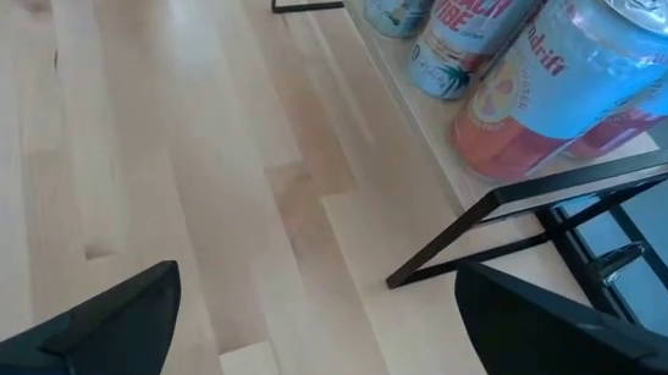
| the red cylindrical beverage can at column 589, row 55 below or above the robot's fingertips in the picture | above |
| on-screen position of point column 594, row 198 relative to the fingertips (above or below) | above |
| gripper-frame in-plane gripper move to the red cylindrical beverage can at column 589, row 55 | right by 5.3 inches, up by 2.5 inches |
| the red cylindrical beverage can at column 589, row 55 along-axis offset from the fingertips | 4.3 inches |
